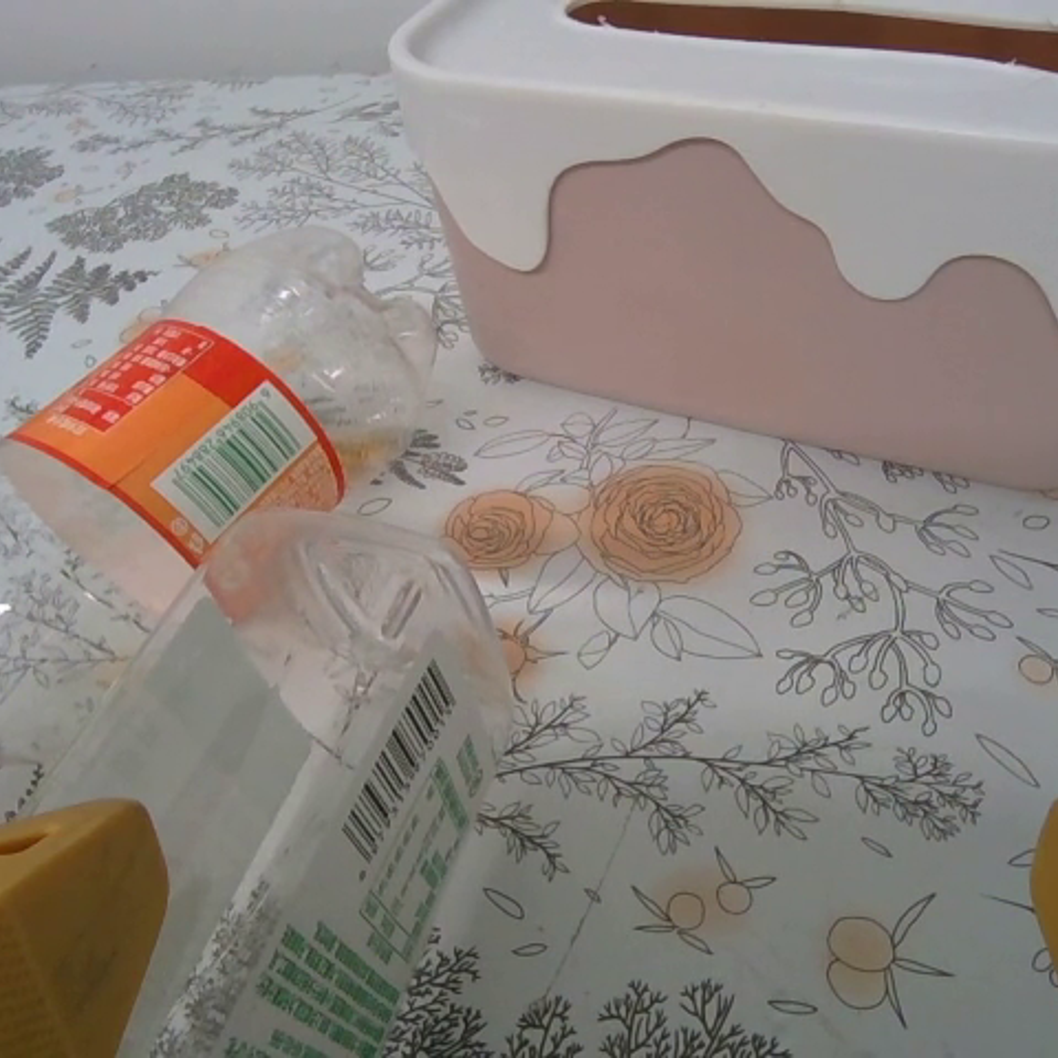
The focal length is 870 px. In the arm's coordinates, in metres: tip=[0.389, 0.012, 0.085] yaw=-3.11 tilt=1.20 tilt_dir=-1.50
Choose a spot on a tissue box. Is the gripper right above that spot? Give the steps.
Tissue box: at (931, 232)
Where the gripper would land: (635, 1012)
Error right in the picture ≈ 0.065 m
Error up in the picture ≈ 0.116 m
Picture right, in the arm's axes = (cos(yaw), sin(yaw)) = (cos(-3.11), sin(-3.11)) = (-1.000, -0.032)
Picture up, in the arm's axes = (-sin(yaw), cos(yaw)) = (0.032, -1.000)
Move = error right · picture right + error up · picture up = 0.065 · (-1.000, -0.032) + 0.116 · (0.032, -1.000) = (-0.061, -0.118) m
New position = tip + move = (0.389, 0.012) + (-0.061, -0.118) = (0.328, -0.106) m
Distance to move = √((-0.061)² + (-0.118)²) = 0.133 m
Lined up (within 0.02 m)? 0.133 ≥ 0.02, so no
